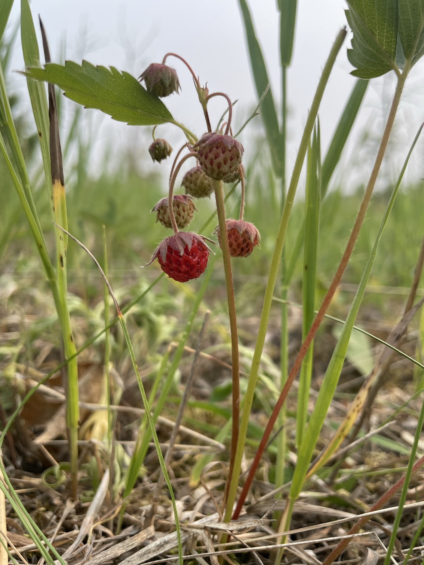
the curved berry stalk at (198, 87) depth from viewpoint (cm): 13.8
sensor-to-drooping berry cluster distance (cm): 15.0
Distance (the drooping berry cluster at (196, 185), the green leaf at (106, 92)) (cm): 3.2
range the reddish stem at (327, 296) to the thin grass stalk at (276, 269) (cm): 1.6
